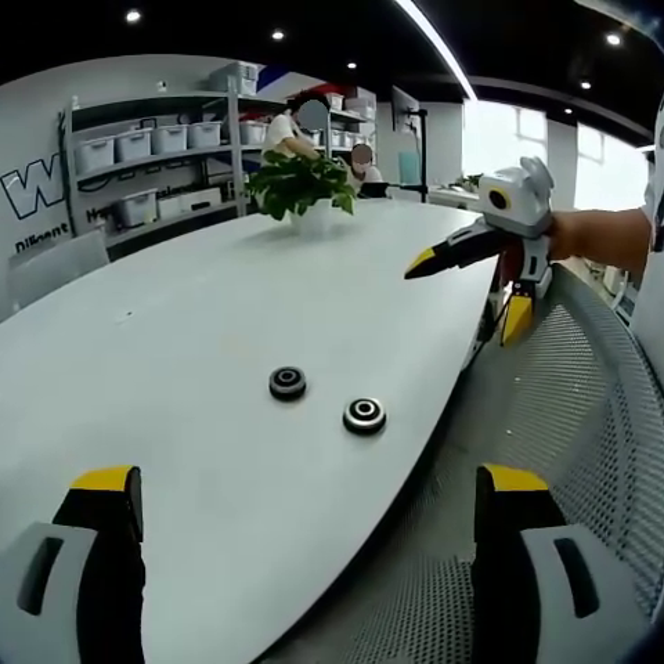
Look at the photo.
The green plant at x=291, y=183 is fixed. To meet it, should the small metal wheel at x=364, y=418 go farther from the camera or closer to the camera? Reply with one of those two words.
Farther
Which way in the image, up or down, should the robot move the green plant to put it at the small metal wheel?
Down
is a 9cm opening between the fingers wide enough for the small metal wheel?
Yes
